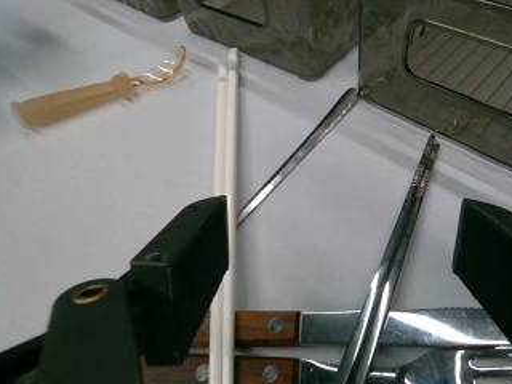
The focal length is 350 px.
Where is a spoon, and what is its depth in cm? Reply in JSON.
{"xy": [39, 111], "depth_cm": 24.6}
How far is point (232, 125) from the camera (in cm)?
21.6
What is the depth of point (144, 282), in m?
0.065
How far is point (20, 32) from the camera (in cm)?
35.7
